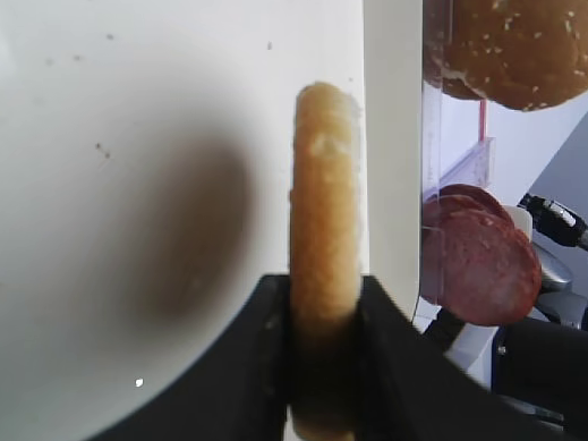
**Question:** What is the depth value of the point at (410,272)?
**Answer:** 27.8 centimetres

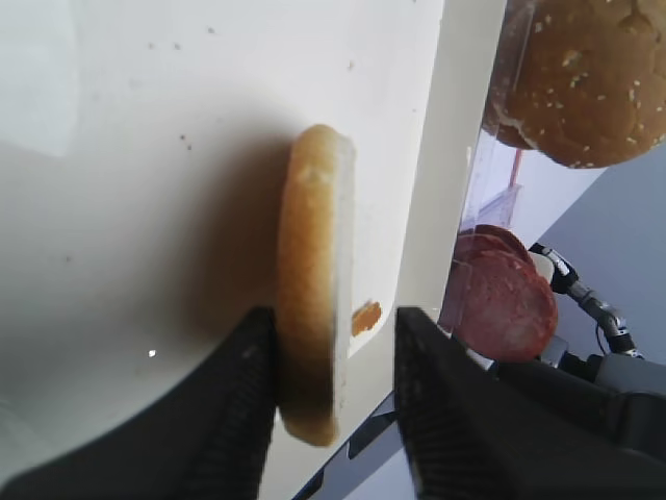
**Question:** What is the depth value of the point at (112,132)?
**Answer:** 11.0 centimetres

